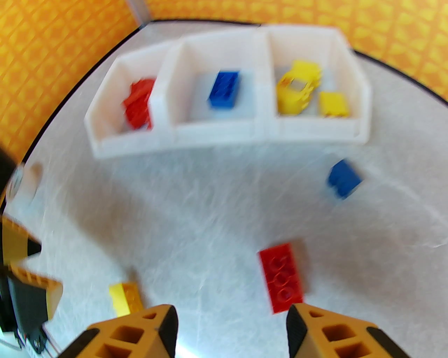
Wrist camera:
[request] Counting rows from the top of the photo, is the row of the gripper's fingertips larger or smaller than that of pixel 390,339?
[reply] smaller
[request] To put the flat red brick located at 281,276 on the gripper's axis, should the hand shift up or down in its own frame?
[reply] down
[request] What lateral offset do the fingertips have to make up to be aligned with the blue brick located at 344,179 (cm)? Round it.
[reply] 12 centimetres right
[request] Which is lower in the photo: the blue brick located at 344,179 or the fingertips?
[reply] the fingertips
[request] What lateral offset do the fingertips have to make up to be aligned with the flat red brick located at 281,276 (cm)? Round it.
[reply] 5 centimetres right
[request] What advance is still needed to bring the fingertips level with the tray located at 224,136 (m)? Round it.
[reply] about 0.20 metres
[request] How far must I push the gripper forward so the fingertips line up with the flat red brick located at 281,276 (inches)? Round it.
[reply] about 4 inches
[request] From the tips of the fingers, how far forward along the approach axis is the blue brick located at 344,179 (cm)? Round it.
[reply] about 15 centimetres
